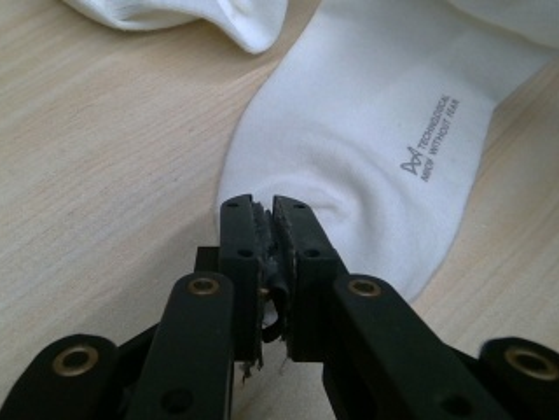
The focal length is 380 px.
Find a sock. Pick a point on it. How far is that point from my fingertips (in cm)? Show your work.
Where the fingertips would meet: at (263, 235), depth ≈ 11.4 cm
Sock: at (362, 128), depth ≈ 13.6 cm
Forward = object depth - fingertip depth = 13.6 - 11.4 = 2.2 cm
Right of the fingertips ≈ 3.8 cm
Down from the fingertips ≈ -3.7 cm
Distance = sqrt(forward^2 + right^2 + down^2) = sqrt(2.2^2 + 3.8^2 + (-3.7)^2) = 5.7 cm
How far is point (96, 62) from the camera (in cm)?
13.3
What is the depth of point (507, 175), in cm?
13.9
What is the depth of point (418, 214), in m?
0.125
